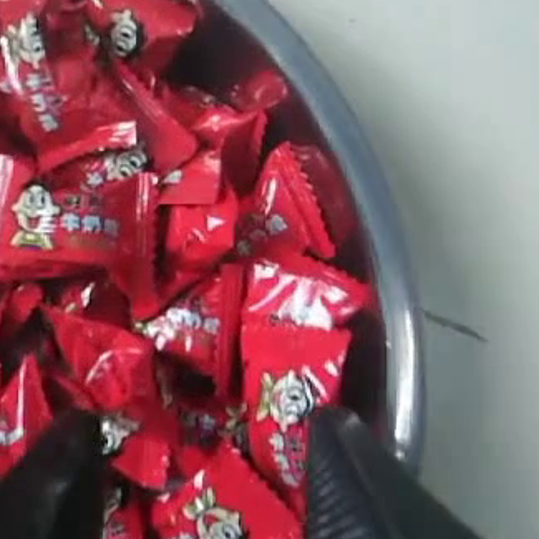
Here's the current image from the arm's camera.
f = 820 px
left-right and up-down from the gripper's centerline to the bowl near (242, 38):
right 0.9cm; up 5.1cm
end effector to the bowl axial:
9.2cm
